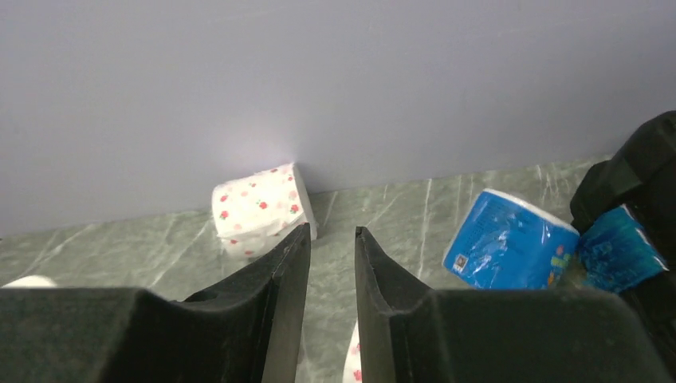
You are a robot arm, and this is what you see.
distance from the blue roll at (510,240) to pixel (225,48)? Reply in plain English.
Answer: They're about 0.346 m apart.
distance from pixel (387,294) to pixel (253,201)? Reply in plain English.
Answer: They're about 0.392 m apart.
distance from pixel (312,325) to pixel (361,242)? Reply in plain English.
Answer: They're about 0.364 m apart.
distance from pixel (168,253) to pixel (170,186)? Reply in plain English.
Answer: They're about 0.108 m apart.
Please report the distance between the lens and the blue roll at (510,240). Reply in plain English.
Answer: About 0.343 m from the camera.
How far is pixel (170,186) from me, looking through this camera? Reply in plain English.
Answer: 0.539 m from the camera.
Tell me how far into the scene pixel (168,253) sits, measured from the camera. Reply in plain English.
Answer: The camera is 0.549 m from pixel (168,253).
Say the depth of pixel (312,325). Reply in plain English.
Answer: Roughly 0.447 m from the viewpoint.
